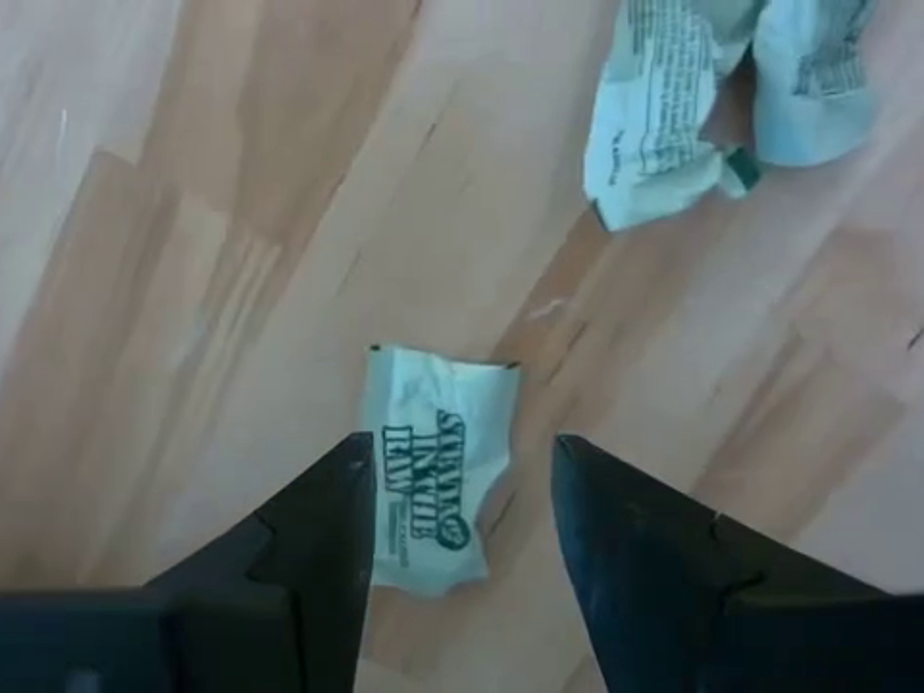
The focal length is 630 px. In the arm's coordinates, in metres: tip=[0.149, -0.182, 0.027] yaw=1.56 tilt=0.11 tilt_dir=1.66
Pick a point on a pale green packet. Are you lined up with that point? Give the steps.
Pale green packet: at (436, 401)
Going straight down, the gripper lands at: (446, 408)
Error right in the image ≈ -0.002 m
Error up in the image ≈ 0.002 m
Image right, in the arm's axes = (cos(yaw), sin(yaw)) = (cos(1.56), sin(1.56)) = (0.011, 1.000)
Image up, in the arm's axes = (-sin(yaw), cos(yaw)) = (-1.000, 0.011)
Move = error right · image right + error up · image up = -0.002 · (0.011, 1.000) + 0.002 · (-1.000, 0.011) = (-0.002, -0.002) m
Target = tip + move = (0.149, -0.182) + (-0.002, -0.002) = (0.147, -0.184) m
Length of the move = √((-0.002)² + (-0.002)²) = 0.003 m
Lined up (within 0.02 m)? 0.003 < 0.02, so yes
